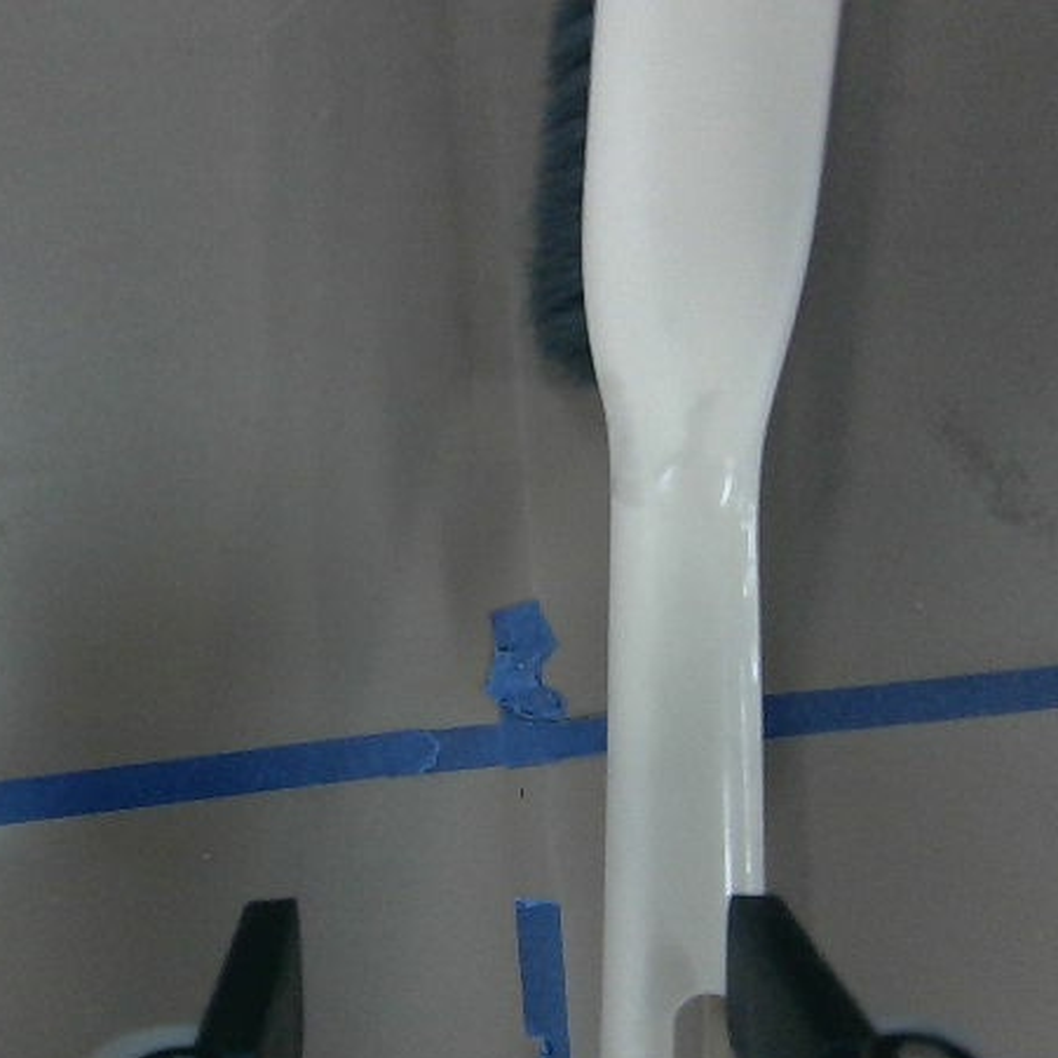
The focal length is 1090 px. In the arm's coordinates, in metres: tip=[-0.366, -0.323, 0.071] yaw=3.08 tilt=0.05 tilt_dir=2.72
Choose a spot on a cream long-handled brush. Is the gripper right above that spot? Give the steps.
Cream long-handled brush: pixel (709, 87)
Going straight down, the gripper lands at: (469, 780)
Offset right in the image ≈ 0.036 m
Offset up in the image ≈ 0.129 m
Image right, in the arm's axes = (cos(yaw), sin(yaw)) = (cos(3.08), sin(3.08)) = (-0.998, 0.062)
Image up, in the arm's axes = (-sin(yaw), cos(yaw)) = (-0.062, -0.998)
Move = offset right * image right + offset up * image up = 0.036 * (-0.998, 0.062) + 0.129 * (-0.062, -0.998) = (-0.044, -0.127) m
Goal = tip + move = (-0.366, -0.323) + (-0.044, -0.127) = (-0.410, -0.450) m
Length of the move = sqrt((-0.044)^2 + (-0.127)^2) = 0.134 m
Lined up (within 0.02 m)? 0.134 >= 0.02, so no
